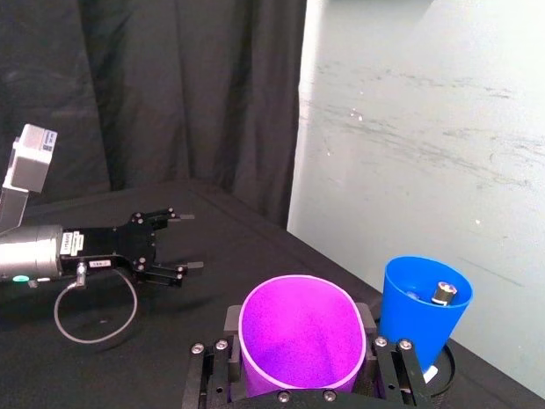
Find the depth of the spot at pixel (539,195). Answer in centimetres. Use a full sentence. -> Looking through the camera, the spot at pixel (539,195) is about 58.8 cm away.
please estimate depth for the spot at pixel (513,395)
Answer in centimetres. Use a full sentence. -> The distance between the lens and the spot at pixel (513,395) is 38.1 cm.
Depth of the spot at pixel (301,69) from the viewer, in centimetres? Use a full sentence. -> The distance from the camera to the spot at pixel (301,69) is 93.1 cm.
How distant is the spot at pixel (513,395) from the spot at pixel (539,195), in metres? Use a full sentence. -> Measured point to point, the spot at pixel (539,195) and the spot at pixel (513,395) are 0.361 m apart.
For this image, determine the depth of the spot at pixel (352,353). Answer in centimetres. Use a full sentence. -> Looking through the camera, the spot at pixel (352,353) is about 14.9 cm away.
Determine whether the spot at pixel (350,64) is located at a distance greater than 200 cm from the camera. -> No
